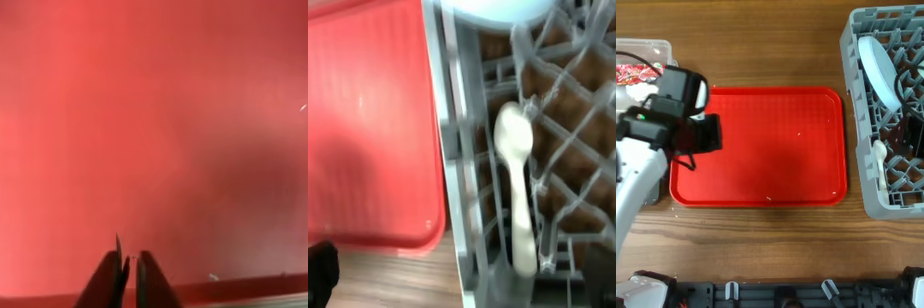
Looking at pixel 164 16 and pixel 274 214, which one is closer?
pixel 164 16

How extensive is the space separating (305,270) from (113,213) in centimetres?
20.7

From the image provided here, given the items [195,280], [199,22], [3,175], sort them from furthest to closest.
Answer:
1. [195,280]
2. [199,22]
3. [3,175]

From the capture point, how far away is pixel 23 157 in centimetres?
22.2

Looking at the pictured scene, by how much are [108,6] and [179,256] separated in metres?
0.214

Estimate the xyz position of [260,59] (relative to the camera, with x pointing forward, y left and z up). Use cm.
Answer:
(26.7, -9.0, 8.1)

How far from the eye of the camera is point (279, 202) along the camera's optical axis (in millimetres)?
292

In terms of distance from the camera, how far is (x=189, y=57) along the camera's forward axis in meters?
0.249

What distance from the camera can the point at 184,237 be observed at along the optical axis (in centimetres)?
26.9

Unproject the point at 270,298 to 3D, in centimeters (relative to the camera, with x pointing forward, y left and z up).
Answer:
(29.2, -11.0, -13.6)

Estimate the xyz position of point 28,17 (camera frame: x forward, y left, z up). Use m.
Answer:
(0.211, 0.090, 0.098)

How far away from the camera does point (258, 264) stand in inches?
11.64

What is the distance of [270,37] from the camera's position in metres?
0.267

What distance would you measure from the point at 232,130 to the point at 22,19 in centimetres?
18.7

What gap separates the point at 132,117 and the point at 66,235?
0.357 feet

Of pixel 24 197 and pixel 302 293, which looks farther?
pixel 302 293

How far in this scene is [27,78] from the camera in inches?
8.51

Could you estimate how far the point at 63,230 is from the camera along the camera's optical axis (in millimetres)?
238

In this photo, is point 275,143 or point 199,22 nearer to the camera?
point 199,22

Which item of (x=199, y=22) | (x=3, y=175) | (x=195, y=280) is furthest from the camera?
(x=195, y=280)

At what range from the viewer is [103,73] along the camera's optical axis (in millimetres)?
231

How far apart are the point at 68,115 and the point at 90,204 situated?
7.3 cm

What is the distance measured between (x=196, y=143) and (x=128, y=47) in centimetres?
9.5
